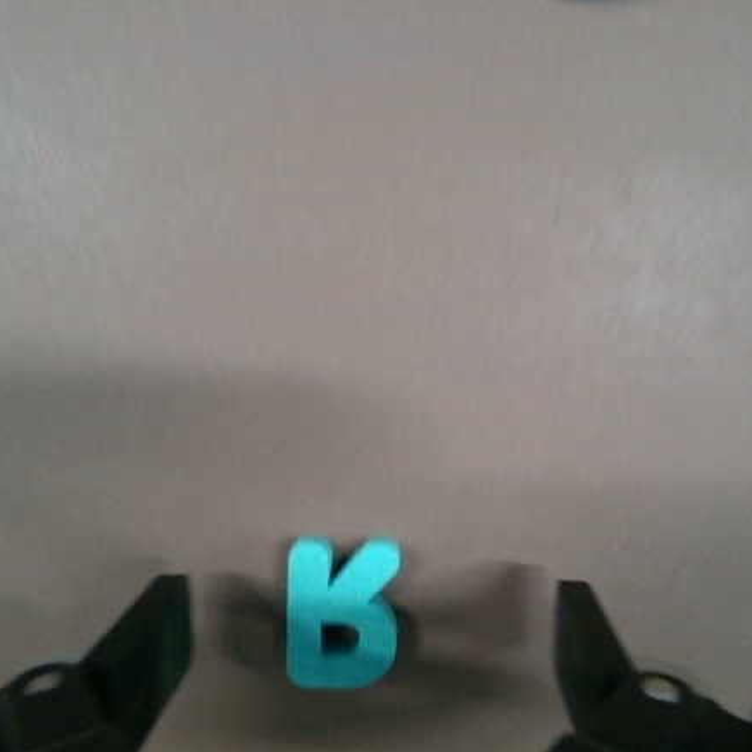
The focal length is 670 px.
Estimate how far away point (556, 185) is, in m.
0.159
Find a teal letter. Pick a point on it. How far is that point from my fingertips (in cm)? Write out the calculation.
Where the fingertips would meet: pixel (373, 617), depth ~ 16.4 cm
Teal letter: pixel (340, 616), depth ~ 15.4 cm
Forward = object depth - fingertip depth = 15.4 - 16.4 = -1.0 cm
Right of the fingertips ~ -0.7 cm
Down from the fingertips ~ -0.4 cm
Total distance = sqrt(forward**2 + right**2 + down**2) = sqrt((-1.0)**2 + (-0.7)**2 + (-0.4)**2) = 1.3 cm
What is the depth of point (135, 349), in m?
0.158
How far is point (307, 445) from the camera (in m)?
0.160
